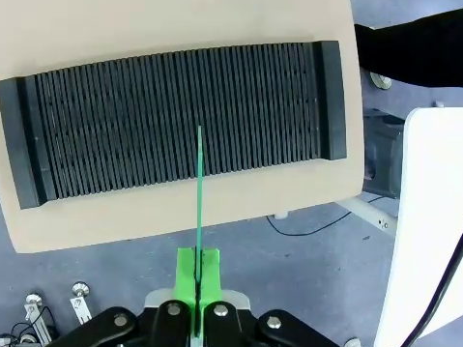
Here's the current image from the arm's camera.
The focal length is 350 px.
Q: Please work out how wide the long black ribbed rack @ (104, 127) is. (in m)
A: 0.177m
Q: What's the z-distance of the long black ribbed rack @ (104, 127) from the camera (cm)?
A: 45.6cm
